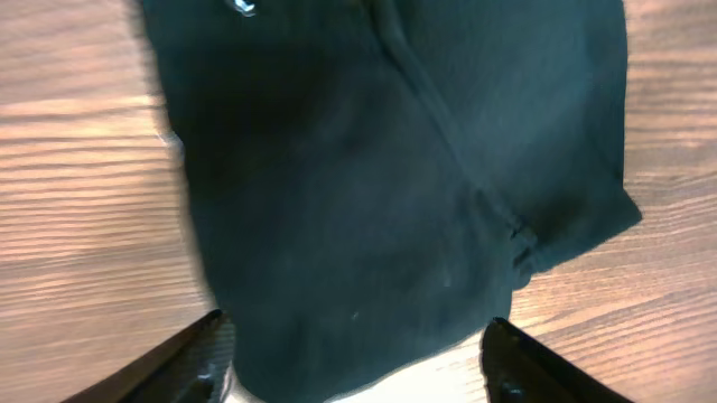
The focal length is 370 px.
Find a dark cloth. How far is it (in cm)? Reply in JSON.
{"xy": [381, 168], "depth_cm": 18.7}
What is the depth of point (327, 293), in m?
0.207
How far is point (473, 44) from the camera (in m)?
0.173
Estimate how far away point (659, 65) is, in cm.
19.4
